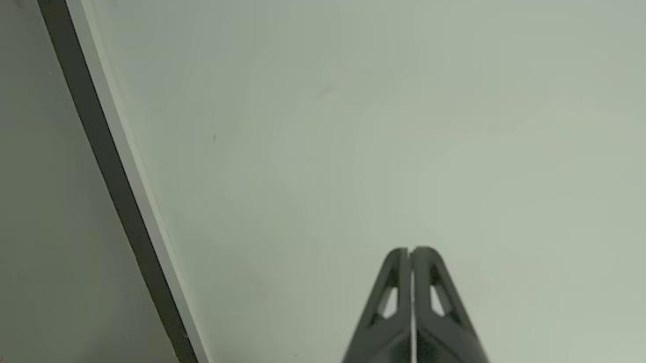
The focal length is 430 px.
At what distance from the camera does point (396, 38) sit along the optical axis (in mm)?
579

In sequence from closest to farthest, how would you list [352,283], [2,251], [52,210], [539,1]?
[539,1] → [2,251] → [52,210] → [352,283]

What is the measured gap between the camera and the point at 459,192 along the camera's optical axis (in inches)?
25.98

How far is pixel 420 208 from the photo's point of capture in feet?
2.251

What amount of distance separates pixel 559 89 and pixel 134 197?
2.244ft

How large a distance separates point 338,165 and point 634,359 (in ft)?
2.360

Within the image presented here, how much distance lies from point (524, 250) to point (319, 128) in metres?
0.398

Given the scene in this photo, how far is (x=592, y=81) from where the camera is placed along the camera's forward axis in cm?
54.7

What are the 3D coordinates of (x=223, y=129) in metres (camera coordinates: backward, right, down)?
(-0.690, -0.145, -0.076)

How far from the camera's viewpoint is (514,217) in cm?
66.0

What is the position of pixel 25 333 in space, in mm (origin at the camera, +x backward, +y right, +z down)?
(-612, -390, 202)

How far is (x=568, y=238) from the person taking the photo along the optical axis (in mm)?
658

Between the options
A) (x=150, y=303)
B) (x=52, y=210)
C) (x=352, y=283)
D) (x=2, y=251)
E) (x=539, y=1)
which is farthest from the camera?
(x=150, y=303)

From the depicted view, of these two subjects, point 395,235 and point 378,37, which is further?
point 395,235

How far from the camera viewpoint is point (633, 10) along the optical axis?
502 mm

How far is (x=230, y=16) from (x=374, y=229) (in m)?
0.375

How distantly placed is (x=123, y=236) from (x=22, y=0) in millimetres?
376

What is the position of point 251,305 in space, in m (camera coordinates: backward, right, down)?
(-0.852, -0.137, 0.242)

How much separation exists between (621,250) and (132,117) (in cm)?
81.7

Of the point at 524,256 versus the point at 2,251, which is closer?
the point at 2,251

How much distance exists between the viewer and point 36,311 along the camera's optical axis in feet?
2.081

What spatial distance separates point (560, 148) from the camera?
0.597 meters

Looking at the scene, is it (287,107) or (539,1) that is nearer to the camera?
(539,1)
